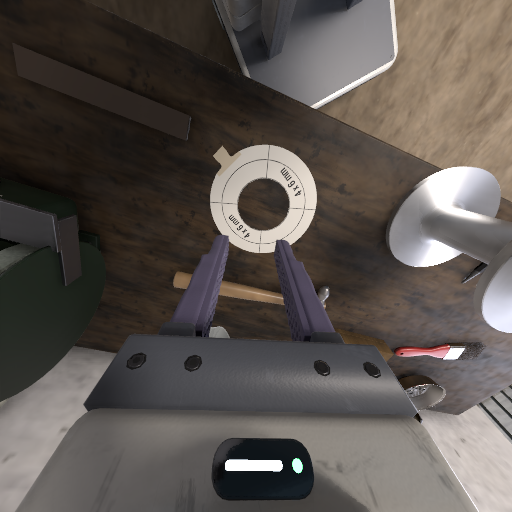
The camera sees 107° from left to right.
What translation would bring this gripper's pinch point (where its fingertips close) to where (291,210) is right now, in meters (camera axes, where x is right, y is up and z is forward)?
(0.063, 0.067, 0.149)

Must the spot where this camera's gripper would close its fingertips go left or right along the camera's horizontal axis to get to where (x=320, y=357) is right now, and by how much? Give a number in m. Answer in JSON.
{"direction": "right", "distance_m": 0.023}

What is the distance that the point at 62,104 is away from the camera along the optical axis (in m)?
0.24

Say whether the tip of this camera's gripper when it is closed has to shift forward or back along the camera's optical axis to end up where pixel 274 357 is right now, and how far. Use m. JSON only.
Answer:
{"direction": "back", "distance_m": 0.112}

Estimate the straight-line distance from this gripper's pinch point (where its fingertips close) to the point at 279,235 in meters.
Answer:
0.18

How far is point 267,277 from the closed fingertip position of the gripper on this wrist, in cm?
22.0

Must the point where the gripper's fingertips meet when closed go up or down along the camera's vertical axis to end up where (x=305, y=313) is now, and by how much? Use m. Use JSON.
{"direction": "down", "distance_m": 0.036}

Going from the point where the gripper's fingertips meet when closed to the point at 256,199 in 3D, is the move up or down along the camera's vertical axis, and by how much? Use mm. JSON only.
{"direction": "up", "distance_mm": 83}

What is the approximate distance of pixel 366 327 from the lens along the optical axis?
0.46 meters

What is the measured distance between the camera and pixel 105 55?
0.738 ft

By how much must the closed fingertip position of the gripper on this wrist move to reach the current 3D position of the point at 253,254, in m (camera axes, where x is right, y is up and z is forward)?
(-0.001, -0.006, 0.187)

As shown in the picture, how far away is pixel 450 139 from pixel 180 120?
4.866 ft

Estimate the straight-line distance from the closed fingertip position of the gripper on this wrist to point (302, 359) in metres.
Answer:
0.12

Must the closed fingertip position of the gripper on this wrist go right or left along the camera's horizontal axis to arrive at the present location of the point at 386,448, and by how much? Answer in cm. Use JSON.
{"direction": "right", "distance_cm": 3.1}

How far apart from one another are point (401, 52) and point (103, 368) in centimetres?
165.5

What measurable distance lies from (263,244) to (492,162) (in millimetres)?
1640

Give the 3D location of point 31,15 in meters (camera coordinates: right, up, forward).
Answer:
(-0.248, 0.266, 0.209)

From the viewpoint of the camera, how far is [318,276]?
1.253 ft

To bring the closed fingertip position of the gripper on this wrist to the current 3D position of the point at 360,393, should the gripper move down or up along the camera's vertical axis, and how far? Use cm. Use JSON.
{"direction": "down", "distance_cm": 4.5}

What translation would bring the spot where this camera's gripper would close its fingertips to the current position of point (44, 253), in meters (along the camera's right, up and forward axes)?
(-0.198, -0.007, 0.012)
